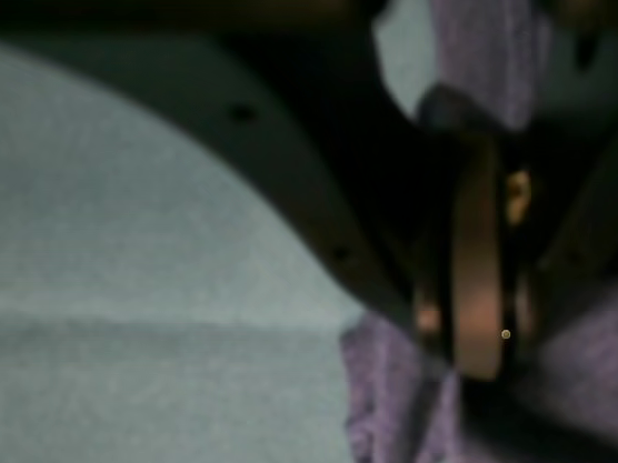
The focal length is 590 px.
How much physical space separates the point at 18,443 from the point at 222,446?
0.052 metres

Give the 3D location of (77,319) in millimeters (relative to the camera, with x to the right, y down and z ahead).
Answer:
(-59, 24, 174)

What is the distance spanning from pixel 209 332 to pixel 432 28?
0.325ft

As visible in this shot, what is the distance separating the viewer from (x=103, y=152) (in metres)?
0.172

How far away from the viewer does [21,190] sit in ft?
0.575

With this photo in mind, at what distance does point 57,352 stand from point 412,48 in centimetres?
12.3

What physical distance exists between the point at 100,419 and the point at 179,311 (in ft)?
0.117

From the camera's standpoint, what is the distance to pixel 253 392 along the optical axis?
0.166 metres

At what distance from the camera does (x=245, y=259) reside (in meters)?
0.166

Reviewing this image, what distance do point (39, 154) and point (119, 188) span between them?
0.020 metres

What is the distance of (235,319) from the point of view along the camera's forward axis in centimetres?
16.7

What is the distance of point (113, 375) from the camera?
0.172 metres

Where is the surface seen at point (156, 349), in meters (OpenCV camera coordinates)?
(-0.040, 0.032, 0.170)

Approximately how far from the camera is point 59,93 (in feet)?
0.569

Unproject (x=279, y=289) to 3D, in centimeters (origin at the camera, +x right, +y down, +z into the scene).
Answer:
(-0.8, 1.6, 16.5)

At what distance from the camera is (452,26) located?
14.3 cm

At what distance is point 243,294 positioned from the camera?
167mm

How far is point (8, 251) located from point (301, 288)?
7.3cm
